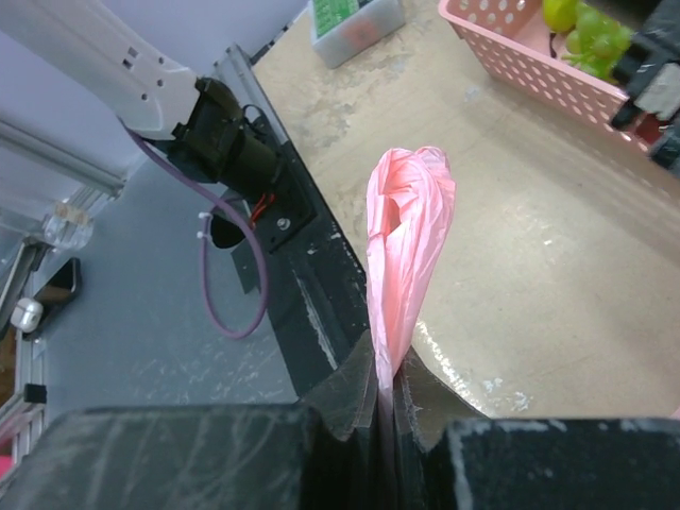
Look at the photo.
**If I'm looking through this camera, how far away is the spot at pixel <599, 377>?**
28.1 centimeters.

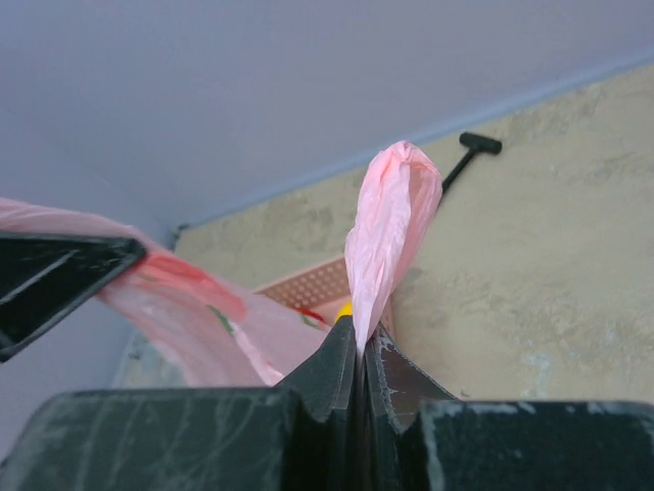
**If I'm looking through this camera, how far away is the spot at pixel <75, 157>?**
97.6 centimeters.

